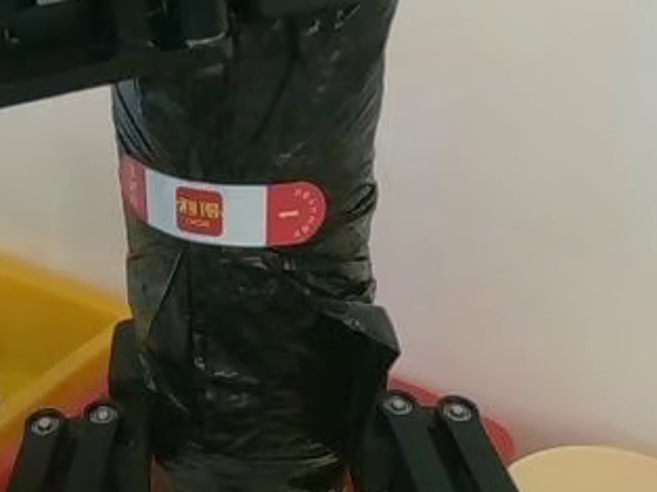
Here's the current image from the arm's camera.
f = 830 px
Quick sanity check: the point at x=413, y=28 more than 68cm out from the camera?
No.
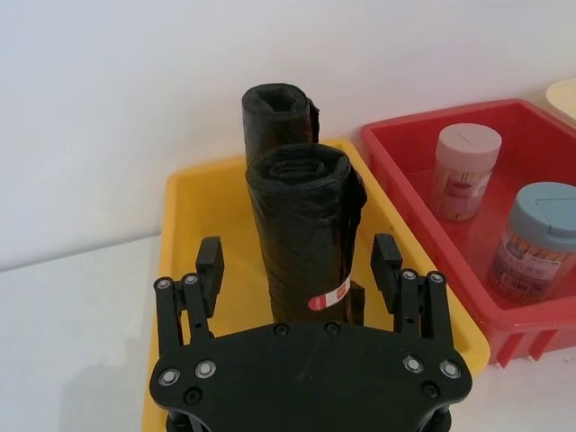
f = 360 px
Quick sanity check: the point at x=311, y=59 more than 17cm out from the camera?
Yes.
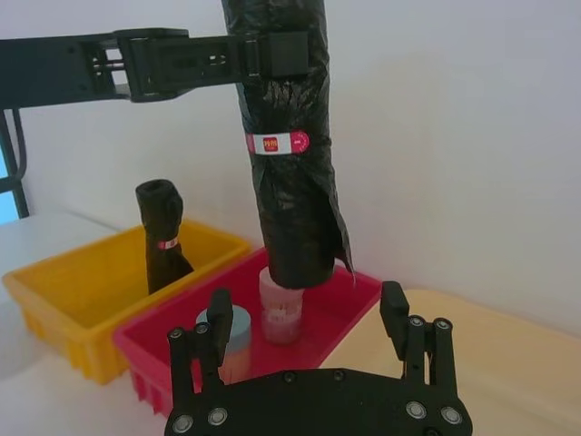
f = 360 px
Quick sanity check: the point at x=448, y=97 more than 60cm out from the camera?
No.
